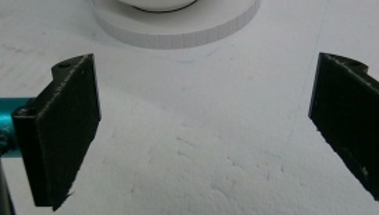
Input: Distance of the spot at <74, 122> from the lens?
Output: 9.0 centimetres or so.
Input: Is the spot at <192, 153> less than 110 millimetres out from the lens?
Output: no
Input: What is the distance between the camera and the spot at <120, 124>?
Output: 20.4 centimetres.
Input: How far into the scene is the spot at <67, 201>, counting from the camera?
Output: 17.3 centimetres.
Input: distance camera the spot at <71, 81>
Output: About 8.9 centimetres from the camera.
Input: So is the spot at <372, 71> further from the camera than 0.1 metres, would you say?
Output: yes
